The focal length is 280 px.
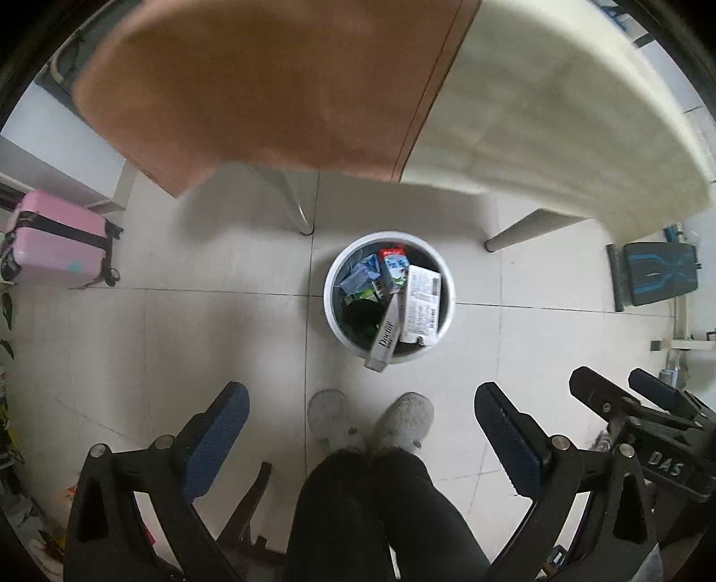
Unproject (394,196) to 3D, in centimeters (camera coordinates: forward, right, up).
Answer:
(78.3, 10.0, 32.6)

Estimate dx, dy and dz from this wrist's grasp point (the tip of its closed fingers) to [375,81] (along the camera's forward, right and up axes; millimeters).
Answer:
(27, 10, 203)

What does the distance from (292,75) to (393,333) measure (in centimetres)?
41.2

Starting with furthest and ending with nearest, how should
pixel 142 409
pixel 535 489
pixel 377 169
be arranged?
pixel 142 409 → pixel 377 169 → pixel 535 489

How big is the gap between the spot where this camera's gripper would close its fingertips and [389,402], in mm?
670

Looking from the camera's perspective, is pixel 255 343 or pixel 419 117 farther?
pixel 255 343

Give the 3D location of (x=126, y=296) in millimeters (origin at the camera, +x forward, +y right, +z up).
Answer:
(706, -828, 30)

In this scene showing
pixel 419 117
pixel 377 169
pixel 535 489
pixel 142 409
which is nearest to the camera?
pixel 535 489

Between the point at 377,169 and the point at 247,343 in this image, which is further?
the point at 247,343

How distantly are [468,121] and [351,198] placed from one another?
613mm

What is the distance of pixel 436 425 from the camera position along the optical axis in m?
0.753

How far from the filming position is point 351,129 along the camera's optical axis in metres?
0.220

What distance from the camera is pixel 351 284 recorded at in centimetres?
54.9

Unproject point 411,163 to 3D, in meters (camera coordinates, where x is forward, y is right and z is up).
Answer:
(0.278, 0.055, 0.160)

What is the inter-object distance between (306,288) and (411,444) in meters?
0.520

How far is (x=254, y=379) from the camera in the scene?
0.727 meters

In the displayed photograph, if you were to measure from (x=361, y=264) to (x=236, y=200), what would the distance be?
504mm

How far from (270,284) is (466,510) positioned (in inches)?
40.59

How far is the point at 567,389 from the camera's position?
2.590 ft

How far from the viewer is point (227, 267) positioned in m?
0.741

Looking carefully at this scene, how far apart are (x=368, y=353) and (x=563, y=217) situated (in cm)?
48.0

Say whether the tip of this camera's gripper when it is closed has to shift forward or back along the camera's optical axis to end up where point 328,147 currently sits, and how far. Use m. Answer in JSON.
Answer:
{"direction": "forward", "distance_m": 0.118}

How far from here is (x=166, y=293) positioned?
2.364 feet

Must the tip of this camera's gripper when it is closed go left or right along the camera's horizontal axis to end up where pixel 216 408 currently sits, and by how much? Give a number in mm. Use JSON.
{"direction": "left", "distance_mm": 55}

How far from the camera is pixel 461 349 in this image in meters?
0.770

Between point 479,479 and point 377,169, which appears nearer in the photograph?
point 377,169

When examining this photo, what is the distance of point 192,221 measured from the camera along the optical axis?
2.428 feet
